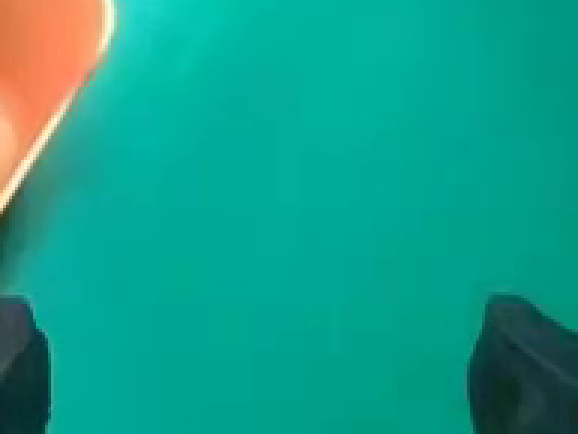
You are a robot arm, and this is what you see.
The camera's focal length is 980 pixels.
lens-to-spot at pixel (82, 46) distance = 30.9 cm
depth to the spot at pixel (513, 396) = 9.7 cm
the spot at pixel (118, 357) depth = 33.4 cm
distance from camera to the spot at pixel (486, 116) = 45.6 cm
Euclidean distance the spot at pixel (302, 182) to the spot at pixel (374, 137) = 4.5 cm
measured distance the spot at pixel (486, 116) to the spot at pixel (513, 396) = 37.0 cm
